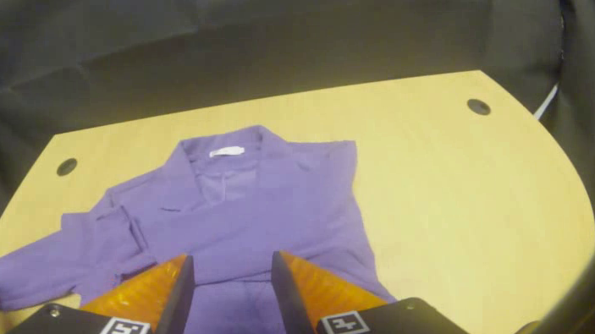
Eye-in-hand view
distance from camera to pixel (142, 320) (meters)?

0.075 m

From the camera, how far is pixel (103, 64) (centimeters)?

44.2 cm

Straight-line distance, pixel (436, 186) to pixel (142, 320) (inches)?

14.5 in

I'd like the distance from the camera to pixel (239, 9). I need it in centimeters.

40.2 cm

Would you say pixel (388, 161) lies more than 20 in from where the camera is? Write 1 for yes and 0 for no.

0

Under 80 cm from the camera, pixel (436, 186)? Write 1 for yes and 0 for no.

1

